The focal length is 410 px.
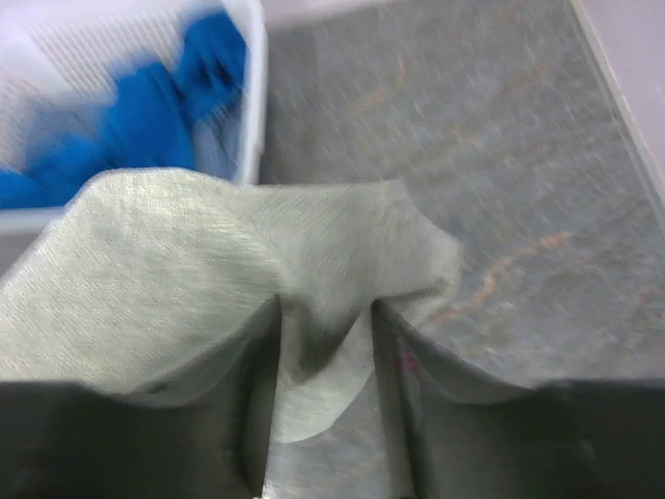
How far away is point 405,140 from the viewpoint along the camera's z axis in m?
0.47

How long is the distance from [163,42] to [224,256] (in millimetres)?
442

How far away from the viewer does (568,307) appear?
395 millimetres

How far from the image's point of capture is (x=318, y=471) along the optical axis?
387 millimetres

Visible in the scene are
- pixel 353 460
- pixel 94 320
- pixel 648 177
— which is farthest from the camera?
pixel 648 177

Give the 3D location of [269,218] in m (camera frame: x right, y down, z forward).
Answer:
(-0.024, -0.013, 0.161)

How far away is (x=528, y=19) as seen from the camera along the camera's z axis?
49.8cm

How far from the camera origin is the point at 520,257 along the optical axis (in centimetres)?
41.6

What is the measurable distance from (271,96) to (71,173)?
24.9 cm

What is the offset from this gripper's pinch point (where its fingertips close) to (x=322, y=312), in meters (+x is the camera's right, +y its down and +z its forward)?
(-0.001, 0.004, 0.014)

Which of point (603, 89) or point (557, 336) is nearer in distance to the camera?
point (557, 336)

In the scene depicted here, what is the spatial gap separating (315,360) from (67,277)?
0.10 meters

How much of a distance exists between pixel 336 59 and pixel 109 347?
47.3 centimetres

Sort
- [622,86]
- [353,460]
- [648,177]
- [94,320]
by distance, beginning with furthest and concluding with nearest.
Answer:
1. [622,86]
2. [648,177]
3. [353,460]
4. [94,320]

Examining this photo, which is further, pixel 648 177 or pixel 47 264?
pixel 648 177

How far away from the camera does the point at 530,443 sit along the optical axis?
3.8 centimetres

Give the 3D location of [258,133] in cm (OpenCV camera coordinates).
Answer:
(-6.9, -11.1, 38.4)

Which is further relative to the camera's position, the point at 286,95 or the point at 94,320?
the point at 286,95

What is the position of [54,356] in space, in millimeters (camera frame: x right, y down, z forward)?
(-104, 40, 151)

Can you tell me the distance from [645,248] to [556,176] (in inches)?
4.38

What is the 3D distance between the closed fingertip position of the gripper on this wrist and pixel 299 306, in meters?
0.01

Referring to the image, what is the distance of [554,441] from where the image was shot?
3.4 cm

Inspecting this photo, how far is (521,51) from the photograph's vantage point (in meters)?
0.49

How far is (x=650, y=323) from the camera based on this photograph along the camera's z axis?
38.1 cm

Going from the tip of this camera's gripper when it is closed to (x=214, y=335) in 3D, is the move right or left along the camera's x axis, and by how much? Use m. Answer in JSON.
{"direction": "left", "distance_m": 0.044}

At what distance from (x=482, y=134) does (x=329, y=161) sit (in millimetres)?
178

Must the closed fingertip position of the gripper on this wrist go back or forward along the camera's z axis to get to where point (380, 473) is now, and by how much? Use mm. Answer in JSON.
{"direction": "forward", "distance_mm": 230}
